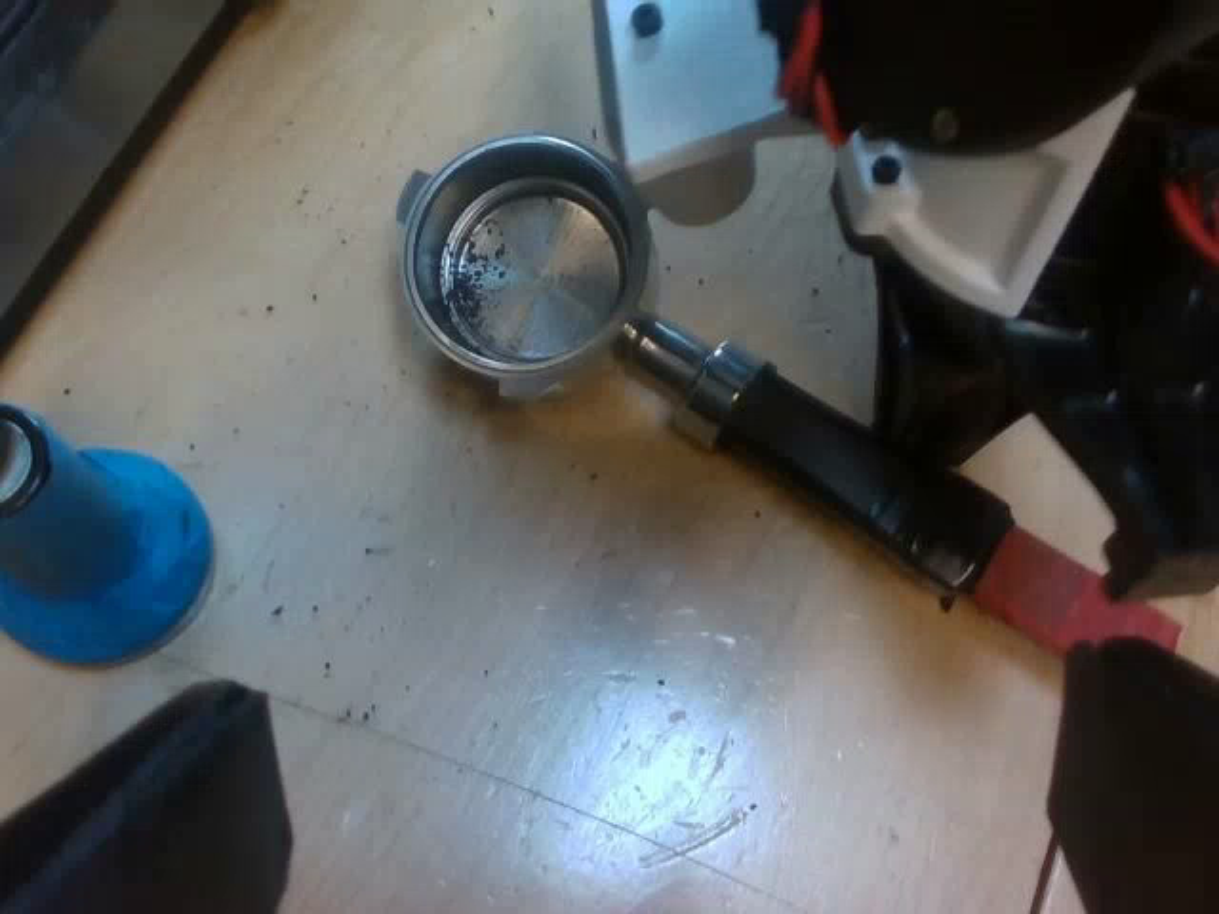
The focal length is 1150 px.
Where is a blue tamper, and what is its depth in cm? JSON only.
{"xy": [96, 553], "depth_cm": 24.3}
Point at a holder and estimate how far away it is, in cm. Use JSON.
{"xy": [709, 389], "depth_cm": 28.7}
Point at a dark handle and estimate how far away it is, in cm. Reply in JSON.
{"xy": [848, 476], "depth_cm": 28.4}
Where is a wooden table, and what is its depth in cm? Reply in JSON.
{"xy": [477, 648], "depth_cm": 27.9}
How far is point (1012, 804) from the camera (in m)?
0.279
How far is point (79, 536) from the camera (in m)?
0.233
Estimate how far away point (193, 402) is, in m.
0.292
